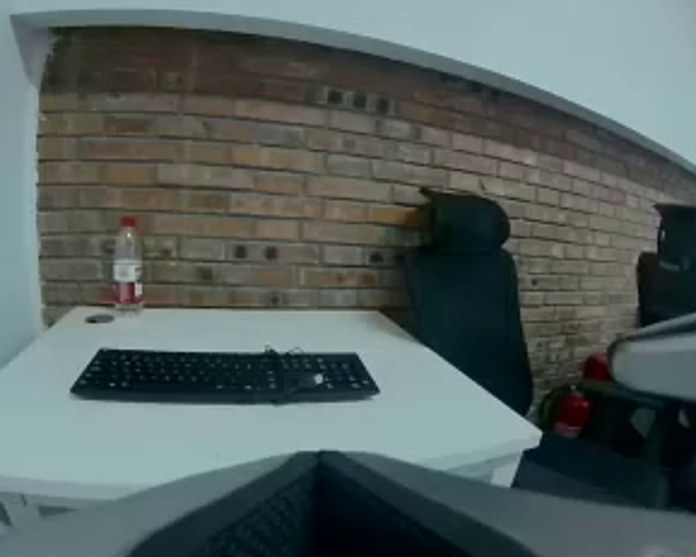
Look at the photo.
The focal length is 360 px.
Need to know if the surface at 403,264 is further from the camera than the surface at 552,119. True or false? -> False.
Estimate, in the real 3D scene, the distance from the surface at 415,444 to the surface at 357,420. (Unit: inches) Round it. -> 3
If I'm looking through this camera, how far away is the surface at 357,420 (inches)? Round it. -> 18
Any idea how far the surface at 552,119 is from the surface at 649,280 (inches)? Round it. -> 24
